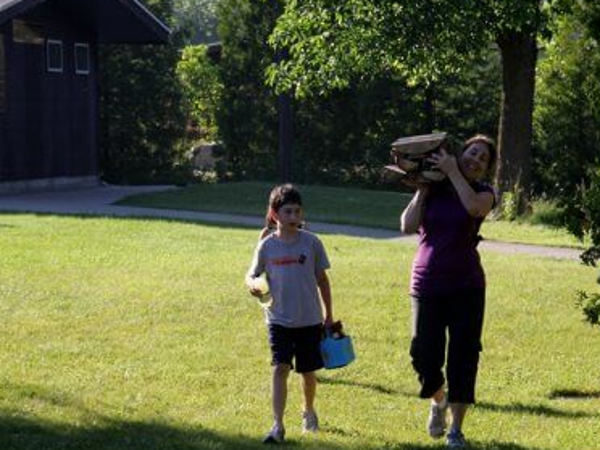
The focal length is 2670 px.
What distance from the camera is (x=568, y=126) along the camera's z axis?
54.6 metres

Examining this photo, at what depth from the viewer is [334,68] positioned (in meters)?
41.6

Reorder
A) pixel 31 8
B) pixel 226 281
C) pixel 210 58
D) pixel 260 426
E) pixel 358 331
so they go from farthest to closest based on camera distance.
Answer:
pixel 210 58
pixel 31 8
pixel 226 281
pixel 358 331
pixel 260 426

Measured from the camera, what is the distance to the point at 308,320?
14702mm

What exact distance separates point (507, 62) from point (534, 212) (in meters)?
2.58

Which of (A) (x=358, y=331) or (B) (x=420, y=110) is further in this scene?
(B) (x=420, y=110)

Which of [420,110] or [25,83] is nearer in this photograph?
[25,83]

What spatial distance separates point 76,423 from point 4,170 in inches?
1345

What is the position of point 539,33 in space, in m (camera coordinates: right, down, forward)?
(3.46, -2.77, 38.60)

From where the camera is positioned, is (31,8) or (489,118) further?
(489,118)

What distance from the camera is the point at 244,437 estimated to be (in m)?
14.6

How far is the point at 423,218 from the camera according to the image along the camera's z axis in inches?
560

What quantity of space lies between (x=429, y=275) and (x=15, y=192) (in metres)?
35.7

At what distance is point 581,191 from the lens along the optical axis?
1292 centimetres

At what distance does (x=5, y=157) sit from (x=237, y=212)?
18.0 ft

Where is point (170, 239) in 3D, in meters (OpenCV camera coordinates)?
(-1.69, 0.19, 34.90)

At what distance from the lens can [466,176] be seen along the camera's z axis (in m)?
14.2

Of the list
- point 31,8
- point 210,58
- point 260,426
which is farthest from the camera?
point 210,58

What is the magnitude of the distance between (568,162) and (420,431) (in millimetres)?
39911

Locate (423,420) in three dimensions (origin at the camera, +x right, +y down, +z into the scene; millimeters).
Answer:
(732, 1158, 15855)

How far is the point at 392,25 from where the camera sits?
1533 inches

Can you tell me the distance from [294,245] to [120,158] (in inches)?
2058

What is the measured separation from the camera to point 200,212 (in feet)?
148
